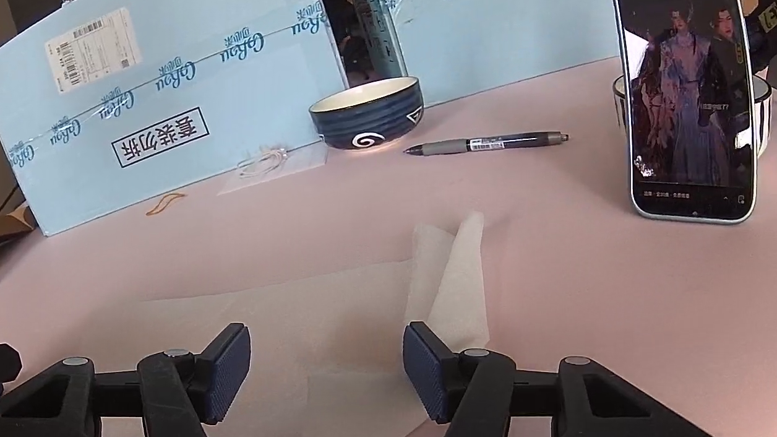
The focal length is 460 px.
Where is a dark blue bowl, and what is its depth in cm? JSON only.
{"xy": [362, 116], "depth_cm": 40.6}
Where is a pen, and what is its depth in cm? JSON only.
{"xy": [528, 138], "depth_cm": 32.5}
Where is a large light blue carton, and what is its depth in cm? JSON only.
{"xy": [194, 60], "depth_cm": 50.1}
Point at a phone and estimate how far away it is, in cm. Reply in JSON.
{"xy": [678, 13], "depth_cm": 16.2}
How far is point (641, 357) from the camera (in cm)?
12.9
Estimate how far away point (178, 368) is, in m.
0.094
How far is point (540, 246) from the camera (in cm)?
21.2
